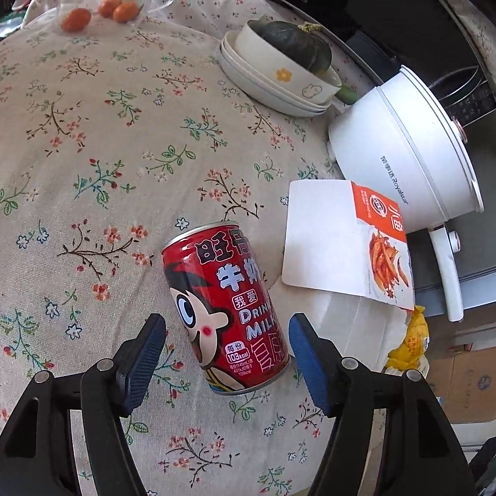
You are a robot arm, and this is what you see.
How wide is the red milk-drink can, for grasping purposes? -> Around 4.7 cm
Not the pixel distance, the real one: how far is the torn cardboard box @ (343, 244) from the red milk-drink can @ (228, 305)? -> Around 12.4 cm
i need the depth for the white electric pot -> Around 20.1 cm
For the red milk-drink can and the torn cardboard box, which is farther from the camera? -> The torn cardboard box
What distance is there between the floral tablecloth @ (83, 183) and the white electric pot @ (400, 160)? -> Around 30.6 cm
